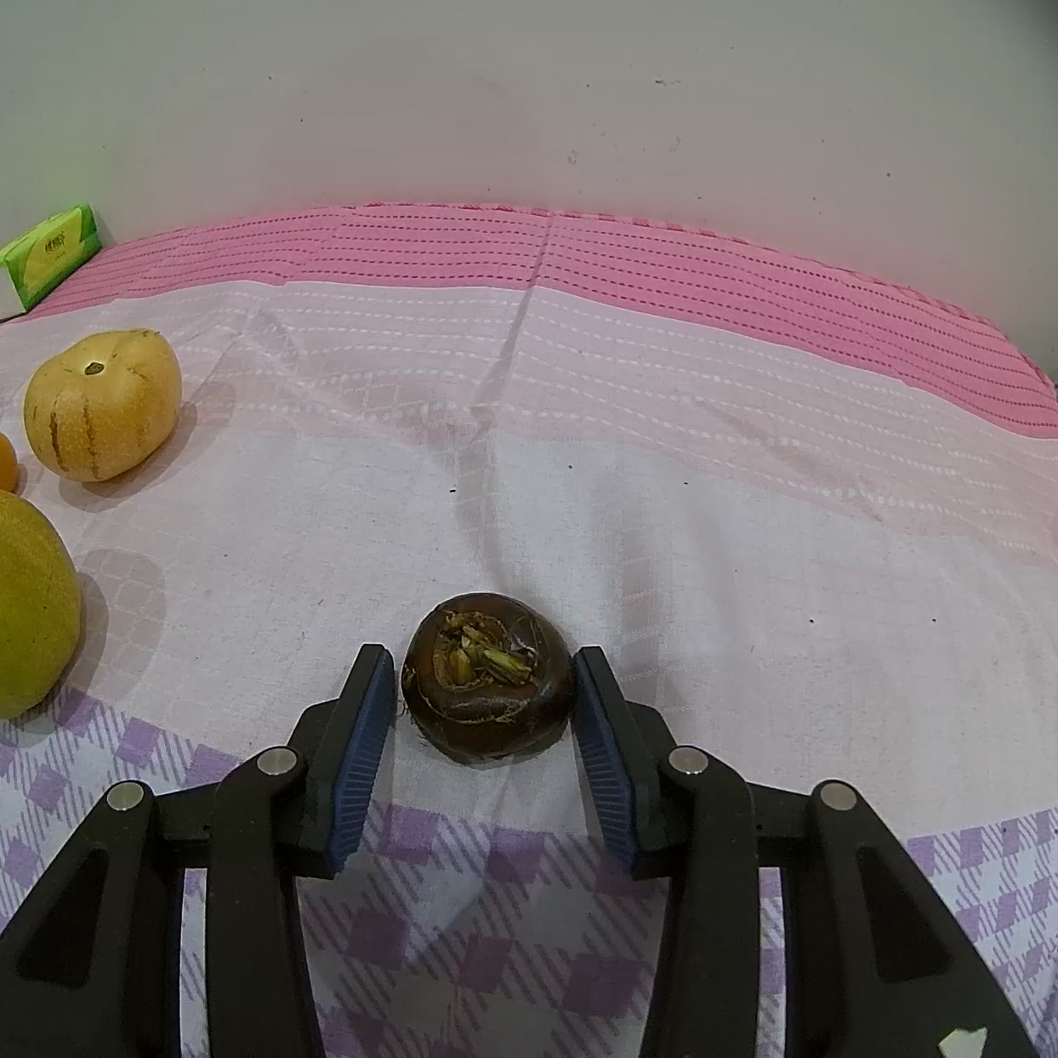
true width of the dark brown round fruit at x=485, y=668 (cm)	3.6
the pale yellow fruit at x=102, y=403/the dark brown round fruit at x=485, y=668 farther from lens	pale yellow fruit
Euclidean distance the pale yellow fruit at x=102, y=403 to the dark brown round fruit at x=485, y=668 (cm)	15.1
